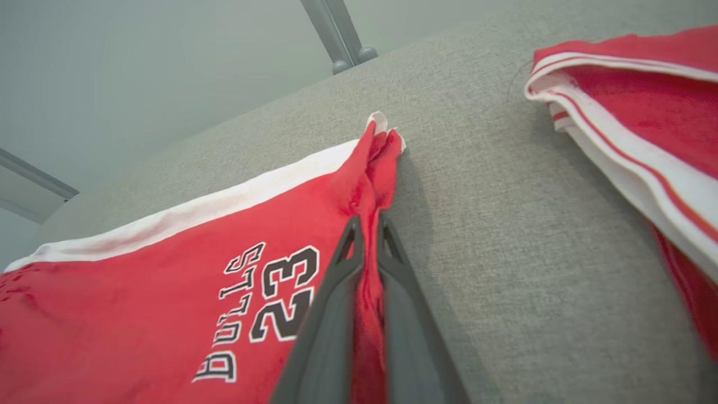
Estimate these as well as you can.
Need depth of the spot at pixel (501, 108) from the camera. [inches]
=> 6.5
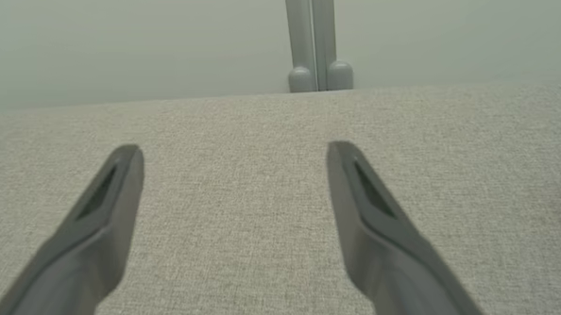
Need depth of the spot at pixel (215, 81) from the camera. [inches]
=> 30.0
